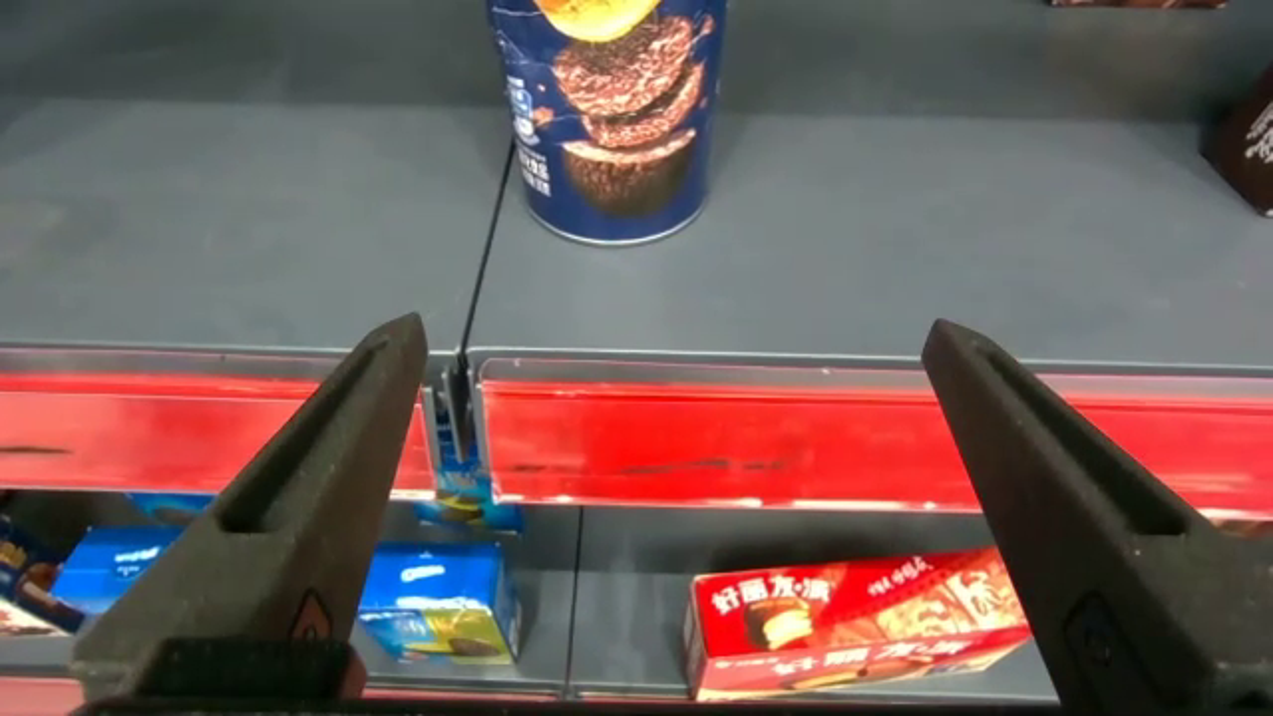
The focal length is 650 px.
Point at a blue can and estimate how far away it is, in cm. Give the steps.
Position in the image: (605, 120)
Edge pixels: (512, 122), (709, 122)
Size in pixels = 709 - 512 = 197 px
Real size: about 6.2 cm
Distance = focal length * real size / size in pixels = 650 * 6.2 / 197 = 20.5 cm
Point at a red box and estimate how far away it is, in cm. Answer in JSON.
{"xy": [856, 617], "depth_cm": 44.5}
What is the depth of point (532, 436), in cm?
19.2
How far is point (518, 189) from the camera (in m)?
0.245
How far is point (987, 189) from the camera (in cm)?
23.9
